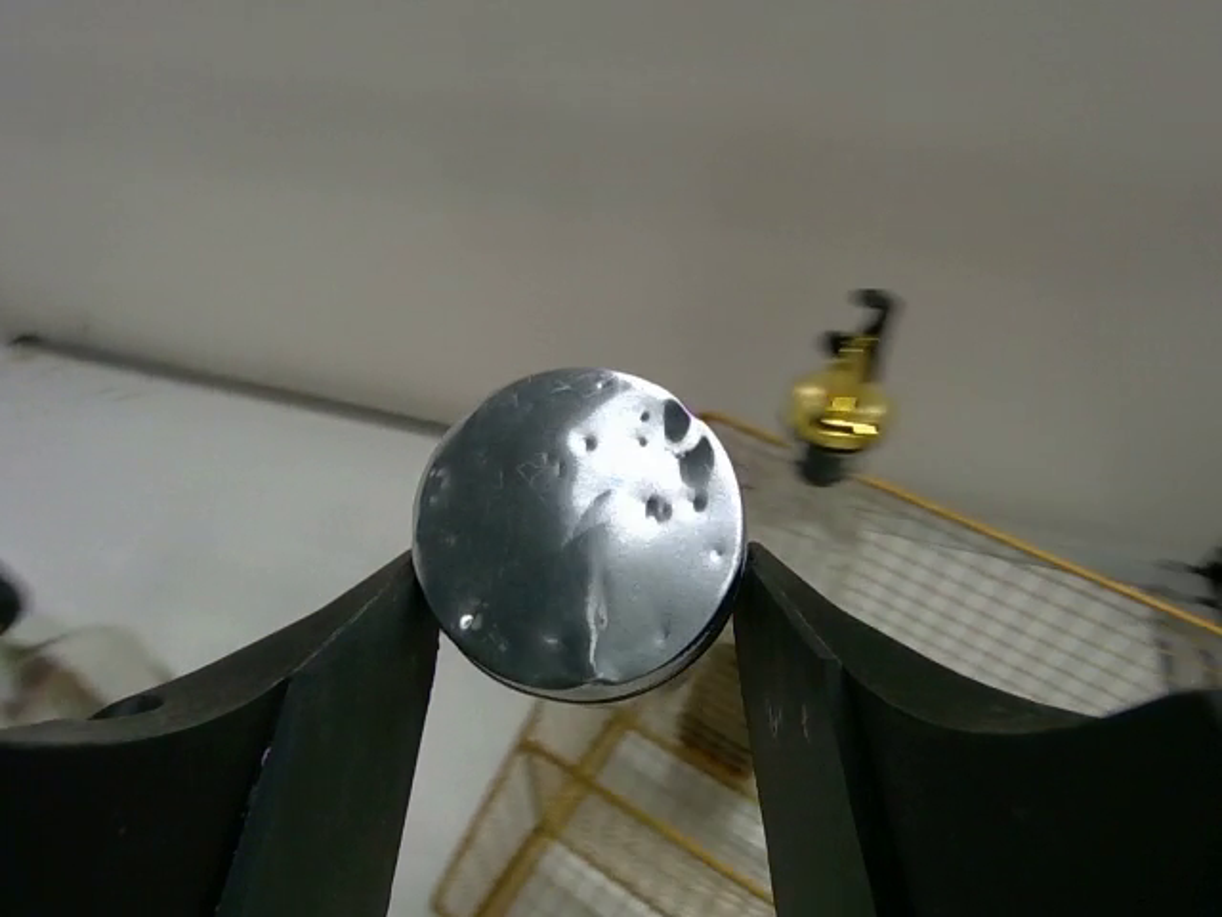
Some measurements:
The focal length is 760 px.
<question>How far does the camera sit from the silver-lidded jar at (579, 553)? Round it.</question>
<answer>Around 12 cm.</answer>
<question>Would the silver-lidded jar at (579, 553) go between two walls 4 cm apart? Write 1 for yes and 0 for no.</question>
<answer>0</answer>
